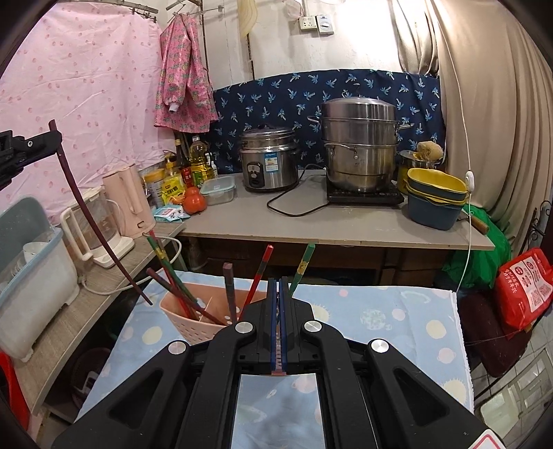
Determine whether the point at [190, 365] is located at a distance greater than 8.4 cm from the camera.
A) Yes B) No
B
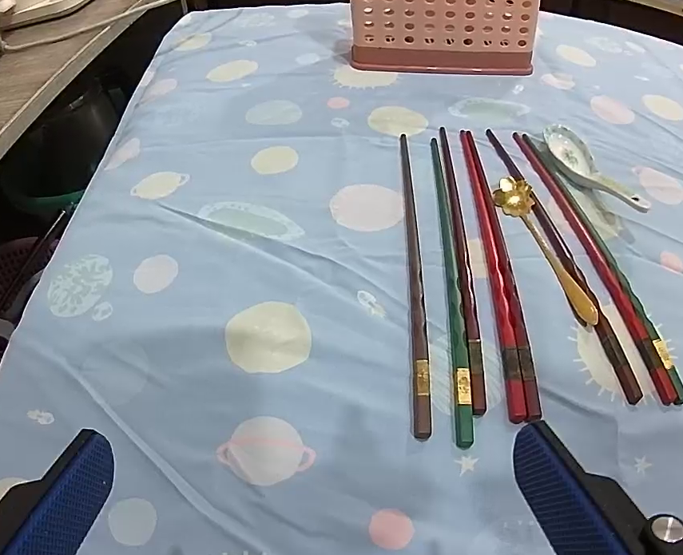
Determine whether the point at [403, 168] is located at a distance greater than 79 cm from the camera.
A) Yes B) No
B
